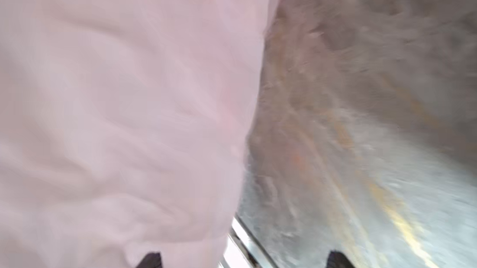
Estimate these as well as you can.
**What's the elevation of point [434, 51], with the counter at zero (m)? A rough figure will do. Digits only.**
0.00

